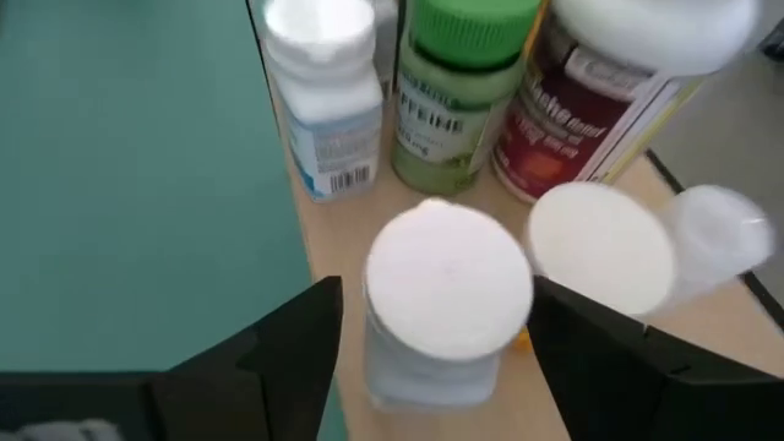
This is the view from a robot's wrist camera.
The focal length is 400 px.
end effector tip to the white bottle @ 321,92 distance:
8.3 cm
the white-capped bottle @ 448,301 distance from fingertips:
2.9 cm
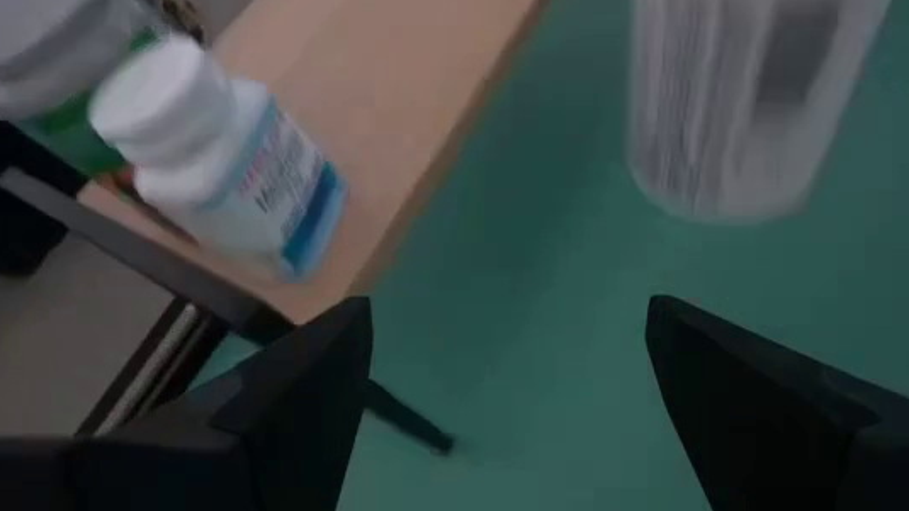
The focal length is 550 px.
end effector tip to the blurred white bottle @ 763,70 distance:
9.2 cm
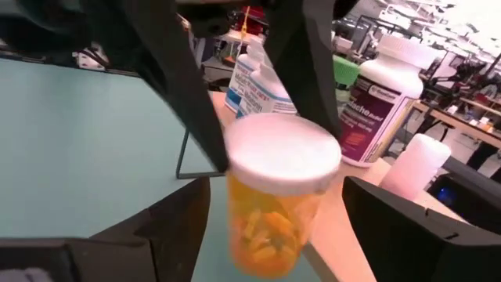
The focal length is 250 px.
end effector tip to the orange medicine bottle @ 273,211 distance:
1.5 cm
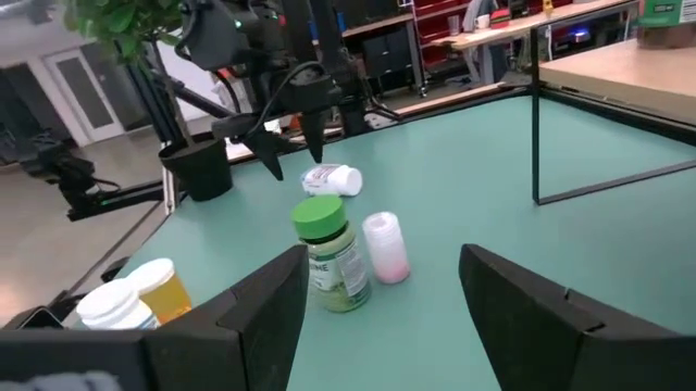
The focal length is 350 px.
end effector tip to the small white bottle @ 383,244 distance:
20.1 cm
